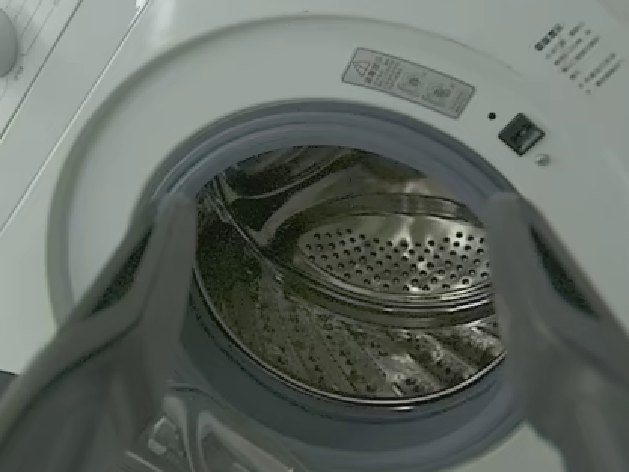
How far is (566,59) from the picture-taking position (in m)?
0.43

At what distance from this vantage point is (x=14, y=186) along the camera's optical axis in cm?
58.9

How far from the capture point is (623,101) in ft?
1.42

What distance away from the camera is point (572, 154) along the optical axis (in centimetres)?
47.6

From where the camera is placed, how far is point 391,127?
49.8 centimetres

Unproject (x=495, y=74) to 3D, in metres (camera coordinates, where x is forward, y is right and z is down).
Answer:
(0.460, 0.113, -0.102)

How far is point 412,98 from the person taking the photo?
1.591ft

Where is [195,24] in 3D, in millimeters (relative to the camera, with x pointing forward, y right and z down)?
(480, -79, -139)

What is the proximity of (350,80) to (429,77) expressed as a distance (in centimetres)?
5.2

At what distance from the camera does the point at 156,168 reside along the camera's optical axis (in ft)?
1.84

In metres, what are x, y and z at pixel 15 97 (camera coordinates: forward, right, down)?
(0.554, -0.225, -0.105)

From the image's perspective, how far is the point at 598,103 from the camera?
0.44 metres

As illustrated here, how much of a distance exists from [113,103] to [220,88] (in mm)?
84

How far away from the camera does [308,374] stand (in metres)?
0.68
